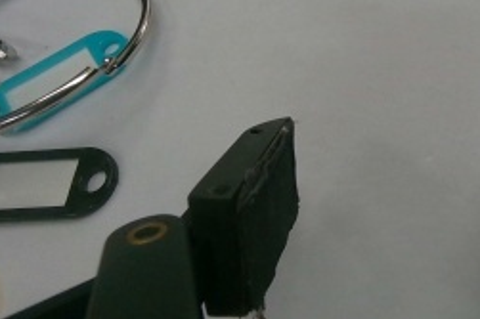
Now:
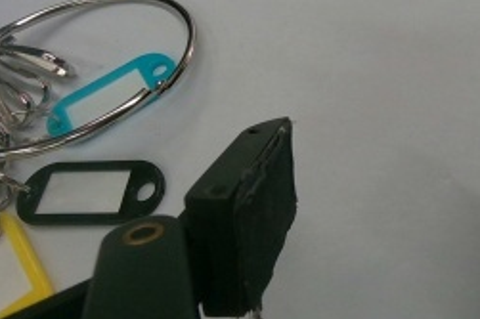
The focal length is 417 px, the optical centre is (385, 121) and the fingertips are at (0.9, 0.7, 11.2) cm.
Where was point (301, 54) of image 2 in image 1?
[269, 28]
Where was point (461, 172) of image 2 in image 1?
[452, 161]
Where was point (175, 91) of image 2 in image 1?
[129, 71]
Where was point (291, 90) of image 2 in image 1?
[259, 68]
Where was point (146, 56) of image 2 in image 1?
[96, 34]
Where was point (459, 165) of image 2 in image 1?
[450, 153]
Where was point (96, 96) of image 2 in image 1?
[40, 79]
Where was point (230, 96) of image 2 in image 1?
[190, 75]
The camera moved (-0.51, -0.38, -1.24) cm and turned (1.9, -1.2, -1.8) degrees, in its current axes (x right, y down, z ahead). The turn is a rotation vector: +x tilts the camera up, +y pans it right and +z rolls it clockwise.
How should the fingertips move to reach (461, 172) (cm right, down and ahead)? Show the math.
In image 1: (452, 161)
Lens distortion: small
Without the rotation = (452, 161) rotated by (-1.9, 1.2, 1.8) degrees = (460, 177)
Shift in y = 177 - 172 = 5 px, too small to triangulate
Depth by eye ≈ 13.5 cm
Right of the camera = (x - centre x) × depth / focal length = (461 - 385) × 13.5 / 417 = 2.5 cm
Down from the camera = (y - centre y) × depth / focal length = (172 - 121) × 13.5 / 417 = 1.7 cm
From the fingertips = (right, down, depth) - fingertips = (2.5, 1.7, 13.5) - (0.9, 0.7, 11.2) = (1.6, 1.0, 2.3) cm
Between the fingers? no
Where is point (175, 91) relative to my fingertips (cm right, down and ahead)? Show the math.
In image 1: (129, 71)
Lens distortion: small
Without the rotation = (129, 71) rotated by (-1.9, 1.2, 1.8) degrees = (143, 78)
Shift in x = 143 - 175 = -32 px
Pixels from centre = 143 - 385 = -242 px
Depth = (focal length × move right - pixels from centre × move ahead) / shift = (417 × (-0.51) - (-242) × (-1.24)) / (-32) = (-212.67 - 300.08) / (-32) = -512.75 / (-32) = 16.0 cm
Right of the camera = (x - centre x) × depth / focal length = (175 - 385) × 16.0 / 417 = -8.1 cm
Down from the camera = (y - centre y) × depth / focal length = (91 - 121) × 16.0 / 417 = -1.2 cm
From the fingertips = (right, down, depth) - fingertips = (-8.1, -1.2, 16.0) - (0.9, 0.7, 11.2) = (-9.0, -1.9, 4.8) cm
Between the fingers? no
